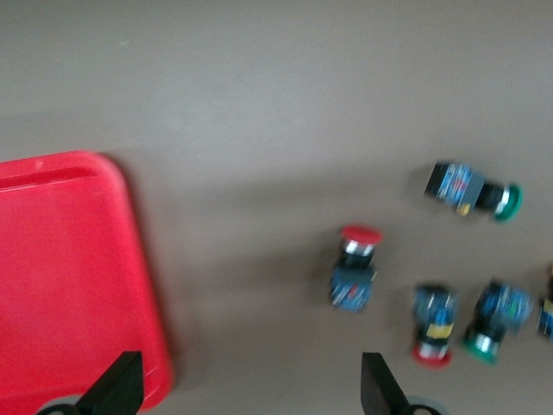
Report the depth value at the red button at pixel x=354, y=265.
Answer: approx. 35.7 centimeters
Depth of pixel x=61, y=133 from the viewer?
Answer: approx. 35.2 centimeters
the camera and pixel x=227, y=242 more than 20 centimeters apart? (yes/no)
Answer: yes
